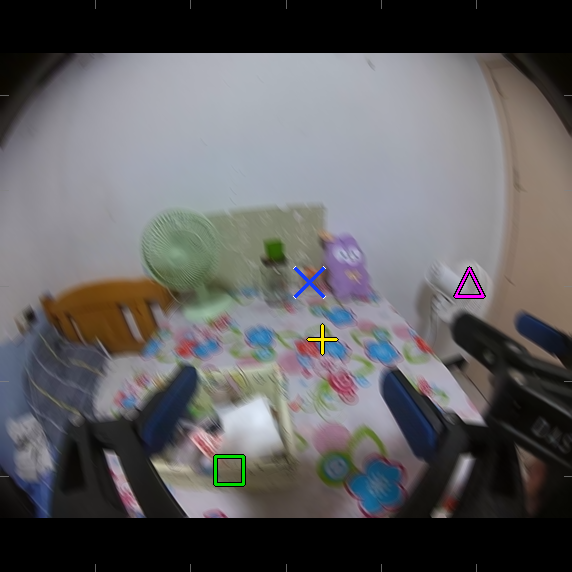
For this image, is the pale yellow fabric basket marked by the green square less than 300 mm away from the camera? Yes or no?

yes

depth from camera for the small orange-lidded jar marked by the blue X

approximately 717 mm

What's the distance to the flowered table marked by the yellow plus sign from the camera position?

approximately 508 mm

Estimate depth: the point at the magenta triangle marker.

approximately 629 mm

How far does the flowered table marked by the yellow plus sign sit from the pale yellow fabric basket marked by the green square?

approximately 378 mm

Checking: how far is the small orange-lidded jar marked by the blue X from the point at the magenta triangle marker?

approximately 631 mm

